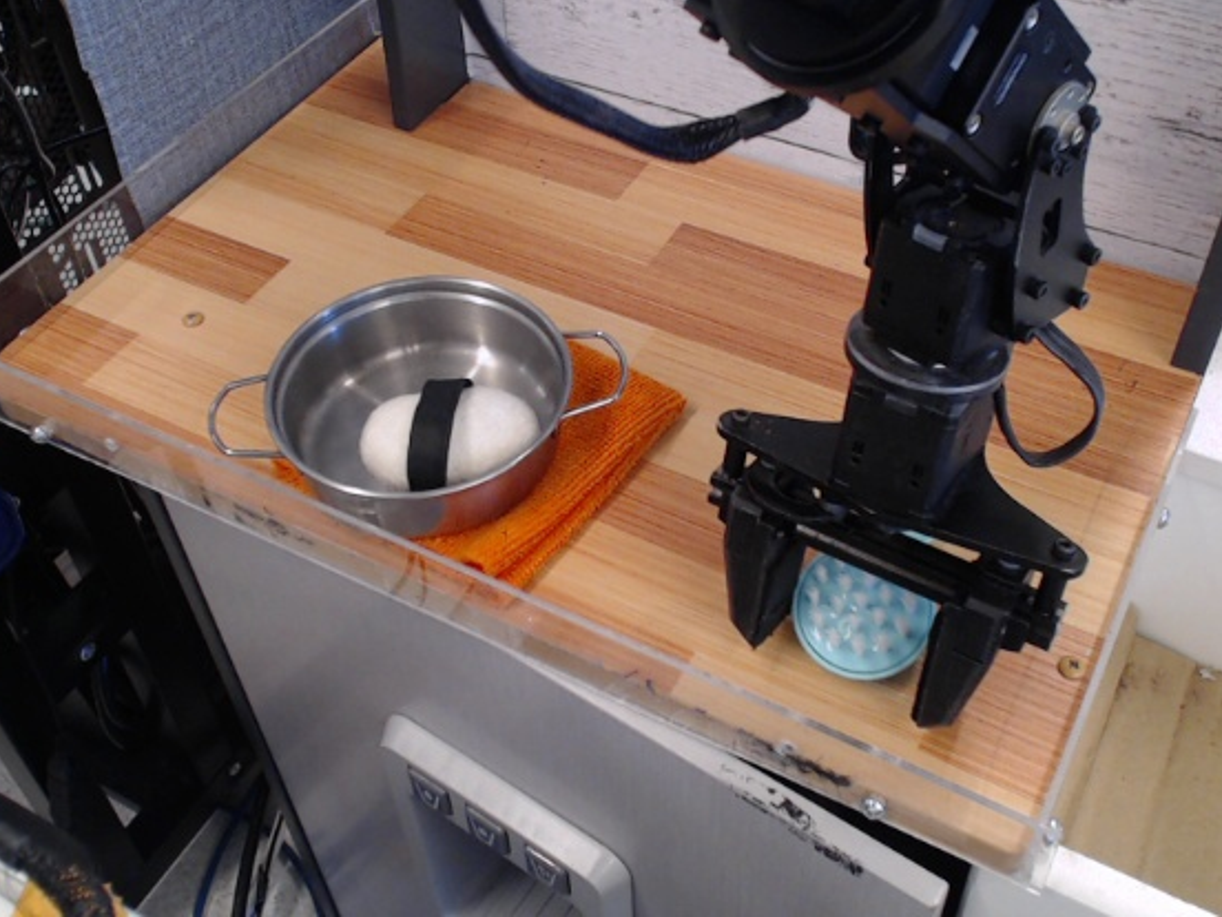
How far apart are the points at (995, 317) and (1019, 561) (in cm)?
6.4
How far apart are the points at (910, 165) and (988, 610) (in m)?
0.114
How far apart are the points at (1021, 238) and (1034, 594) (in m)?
0.102
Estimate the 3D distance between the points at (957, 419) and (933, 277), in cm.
3.8
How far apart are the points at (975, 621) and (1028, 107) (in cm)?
13.7
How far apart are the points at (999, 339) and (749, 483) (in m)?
0.084
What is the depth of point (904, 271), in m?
0.315
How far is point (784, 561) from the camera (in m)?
0.389
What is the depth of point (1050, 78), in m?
0.274
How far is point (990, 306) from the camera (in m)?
0.314
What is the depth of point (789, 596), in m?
0.407
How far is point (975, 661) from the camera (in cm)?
34.9
